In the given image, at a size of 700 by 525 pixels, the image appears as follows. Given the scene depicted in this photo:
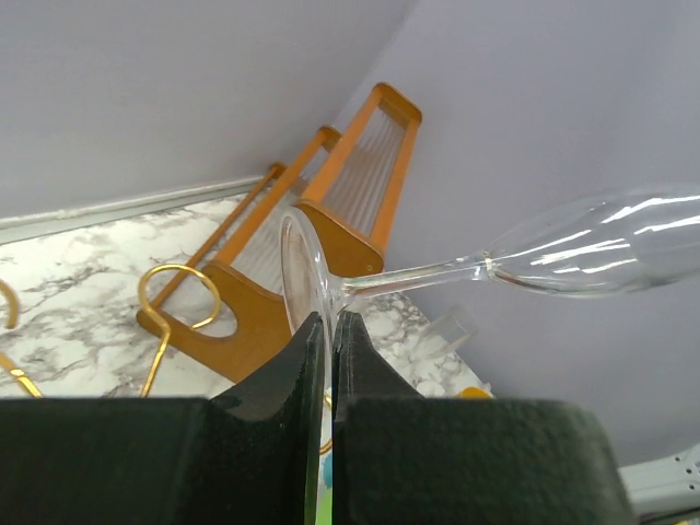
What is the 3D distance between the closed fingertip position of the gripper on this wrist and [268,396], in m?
0.073

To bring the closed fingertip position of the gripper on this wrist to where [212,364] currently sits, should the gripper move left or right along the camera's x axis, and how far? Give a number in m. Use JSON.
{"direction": "left", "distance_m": 0.183}

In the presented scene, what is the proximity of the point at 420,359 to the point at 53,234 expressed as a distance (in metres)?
0.647

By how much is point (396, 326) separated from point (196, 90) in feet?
1.818

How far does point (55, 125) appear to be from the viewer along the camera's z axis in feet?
1.635

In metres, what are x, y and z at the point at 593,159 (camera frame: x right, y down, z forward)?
(0.416, -0.189, 0.738)

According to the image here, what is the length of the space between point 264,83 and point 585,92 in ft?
1.763

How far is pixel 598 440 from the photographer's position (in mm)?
32

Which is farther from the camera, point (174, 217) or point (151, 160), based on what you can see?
point (174, 217)

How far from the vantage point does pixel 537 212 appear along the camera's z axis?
811 mm

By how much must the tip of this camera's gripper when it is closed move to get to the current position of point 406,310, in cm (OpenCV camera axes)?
(12.0, 7.2, 77.9)

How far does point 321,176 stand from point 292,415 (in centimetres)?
42.6

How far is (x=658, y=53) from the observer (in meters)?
0.651

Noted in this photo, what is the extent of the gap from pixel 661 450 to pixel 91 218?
108.3 centimetres

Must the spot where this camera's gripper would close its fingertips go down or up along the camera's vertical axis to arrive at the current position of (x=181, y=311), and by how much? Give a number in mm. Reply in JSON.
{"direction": "down", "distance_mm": 43}

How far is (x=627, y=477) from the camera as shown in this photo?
0.576 m

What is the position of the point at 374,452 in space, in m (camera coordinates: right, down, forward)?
(0.001, 0.013, 0.031)

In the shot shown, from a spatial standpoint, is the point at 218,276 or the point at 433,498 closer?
the point at 433,498

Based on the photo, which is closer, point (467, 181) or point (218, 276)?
point (218, 276)

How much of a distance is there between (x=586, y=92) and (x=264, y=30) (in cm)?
53.2

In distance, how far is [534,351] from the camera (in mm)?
894

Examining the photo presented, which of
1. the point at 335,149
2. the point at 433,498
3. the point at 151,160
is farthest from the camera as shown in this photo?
the point at 151,160

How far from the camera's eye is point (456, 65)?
810 mm

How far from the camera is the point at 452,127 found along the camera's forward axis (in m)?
0.847

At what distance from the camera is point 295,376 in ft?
0.290

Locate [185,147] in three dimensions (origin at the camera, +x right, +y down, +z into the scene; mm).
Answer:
(-272, -195, 687)

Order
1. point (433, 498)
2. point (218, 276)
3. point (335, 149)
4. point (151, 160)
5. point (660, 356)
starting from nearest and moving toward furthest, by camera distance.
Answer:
point (433, 498), point (218, 276), point (335, 149), point (151, 160), point (660, 356)
